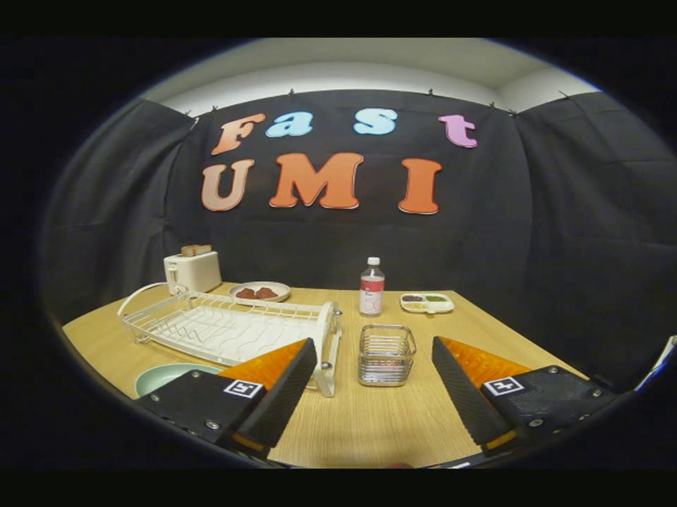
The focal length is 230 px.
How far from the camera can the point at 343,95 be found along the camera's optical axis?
2.614 ft

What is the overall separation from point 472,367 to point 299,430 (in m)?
0.240

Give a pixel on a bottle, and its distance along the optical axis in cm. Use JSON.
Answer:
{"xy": [371, 287], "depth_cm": 56.1}

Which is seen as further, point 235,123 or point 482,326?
point 235,123

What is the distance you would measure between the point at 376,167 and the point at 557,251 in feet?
2.689

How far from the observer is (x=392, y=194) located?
81.0cm

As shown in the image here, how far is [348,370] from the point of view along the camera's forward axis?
1.096 feet

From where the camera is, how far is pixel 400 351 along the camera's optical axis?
0.329 meters

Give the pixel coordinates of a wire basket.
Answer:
[387,354]

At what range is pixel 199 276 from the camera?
26.43 inches

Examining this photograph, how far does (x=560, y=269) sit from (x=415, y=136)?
84.6 centimetres

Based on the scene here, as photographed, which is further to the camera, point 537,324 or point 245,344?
point 537,324

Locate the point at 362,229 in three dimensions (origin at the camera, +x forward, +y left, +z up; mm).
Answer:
(832, -84, 102)

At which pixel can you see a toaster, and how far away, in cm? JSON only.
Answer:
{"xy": [193, 271], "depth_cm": 63.8}

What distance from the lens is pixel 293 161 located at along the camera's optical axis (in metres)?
0.840

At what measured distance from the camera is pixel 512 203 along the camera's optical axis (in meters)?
0.739

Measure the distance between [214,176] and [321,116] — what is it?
55.0 cm

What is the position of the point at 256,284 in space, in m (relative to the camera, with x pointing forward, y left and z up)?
(0.799, 0.302, -0.127)

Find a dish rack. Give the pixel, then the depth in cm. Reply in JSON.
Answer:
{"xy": [227, 331], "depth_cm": 43.6}

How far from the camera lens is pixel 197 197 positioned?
35.50 inches

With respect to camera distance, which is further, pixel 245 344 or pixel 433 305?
pixel 433 305
